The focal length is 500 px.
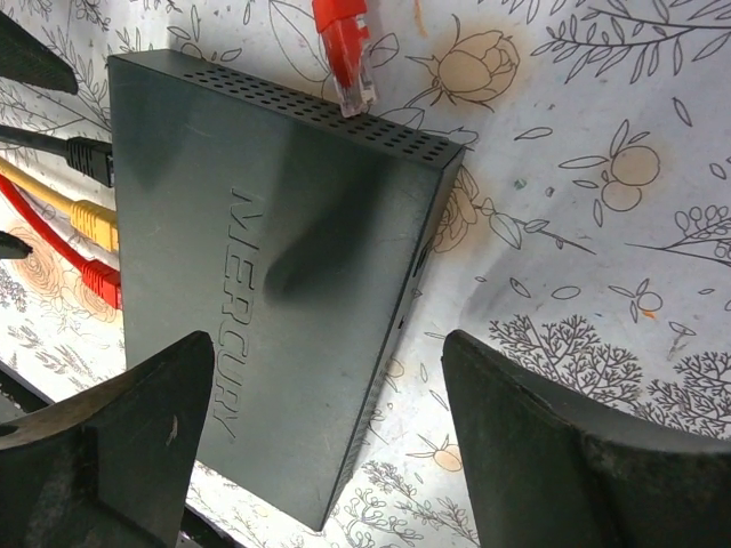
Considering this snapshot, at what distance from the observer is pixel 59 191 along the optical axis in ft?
0.671

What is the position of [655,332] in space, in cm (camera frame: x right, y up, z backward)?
(7.7, -1.6, -13.7)

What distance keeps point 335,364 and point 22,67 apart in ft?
0.450

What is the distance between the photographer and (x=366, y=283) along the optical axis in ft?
0.443

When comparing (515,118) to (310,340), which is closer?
(515,118)

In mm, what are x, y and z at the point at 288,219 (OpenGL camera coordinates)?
(-21, 15, -135)

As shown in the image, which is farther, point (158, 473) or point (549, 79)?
point (549, 79)

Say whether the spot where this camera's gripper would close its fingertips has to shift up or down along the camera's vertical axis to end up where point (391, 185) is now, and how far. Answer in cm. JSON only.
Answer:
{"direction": "up", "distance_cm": 4.1}

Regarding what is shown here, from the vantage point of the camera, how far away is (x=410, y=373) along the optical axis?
0.575ft

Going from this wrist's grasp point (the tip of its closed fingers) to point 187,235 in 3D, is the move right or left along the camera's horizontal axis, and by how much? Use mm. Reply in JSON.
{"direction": "left", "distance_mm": 44}

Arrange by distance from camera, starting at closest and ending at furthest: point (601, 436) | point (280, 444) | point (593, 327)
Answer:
point (601, 436), point (593, 327), point (280, 444)

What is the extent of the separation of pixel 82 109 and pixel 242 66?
7.6 cm

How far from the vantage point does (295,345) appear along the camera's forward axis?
15.6 cm

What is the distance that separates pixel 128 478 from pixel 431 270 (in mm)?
100

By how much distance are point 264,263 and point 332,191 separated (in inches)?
1.35

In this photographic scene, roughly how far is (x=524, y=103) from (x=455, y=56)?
21mm

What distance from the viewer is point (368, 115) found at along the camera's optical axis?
0.135 m

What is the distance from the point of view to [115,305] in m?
0.197

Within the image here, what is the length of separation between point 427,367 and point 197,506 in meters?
0.196

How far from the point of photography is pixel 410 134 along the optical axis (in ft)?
0.426

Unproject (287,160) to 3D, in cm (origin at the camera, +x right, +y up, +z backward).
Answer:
(-2.1, 2.9, -12.8)

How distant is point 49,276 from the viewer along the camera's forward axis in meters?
0.236

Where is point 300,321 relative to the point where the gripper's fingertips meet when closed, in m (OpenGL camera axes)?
(-0.008, 0.006, -0.002)

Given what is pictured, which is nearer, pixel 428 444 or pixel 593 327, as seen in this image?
pixel 593 327

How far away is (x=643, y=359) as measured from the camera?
0.141 m

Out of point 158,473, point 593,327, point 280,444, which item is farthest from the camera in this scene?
point 280,444

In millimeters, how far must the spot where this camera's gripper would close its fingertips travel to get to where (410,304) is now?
29
